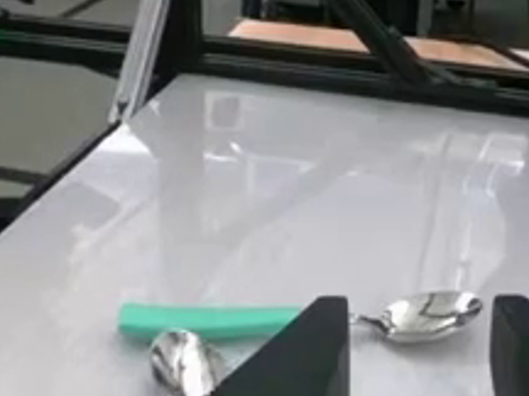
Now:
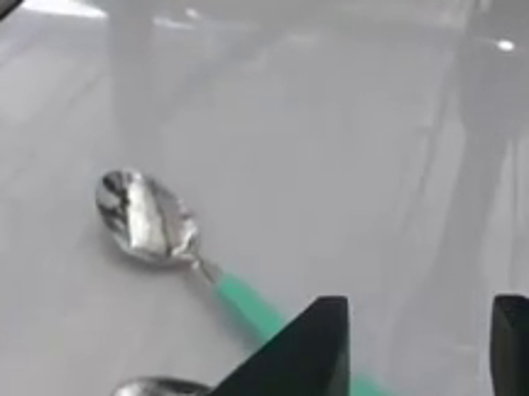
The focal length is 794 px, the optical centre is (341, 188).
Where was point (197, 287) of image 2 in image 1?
out of view
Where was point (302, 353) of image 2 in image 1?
on the gripper
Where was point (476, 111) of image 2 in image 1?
[513, 271]
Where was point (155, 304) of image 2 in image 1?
out of view
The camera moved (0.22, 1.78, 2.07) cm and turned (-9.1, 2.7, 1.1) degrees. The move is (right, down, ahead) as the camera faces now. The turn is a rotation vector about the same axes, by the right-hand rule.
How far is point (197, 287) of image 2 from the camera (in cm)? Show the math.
In image 1: out of view, so can't triangulate
Estimated depth: about 34.9 cm
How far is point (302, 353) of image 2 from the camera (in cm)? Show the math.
In image 1: it moves with the camera, so can't triangulate
Estimated depth: about 8.5 cm
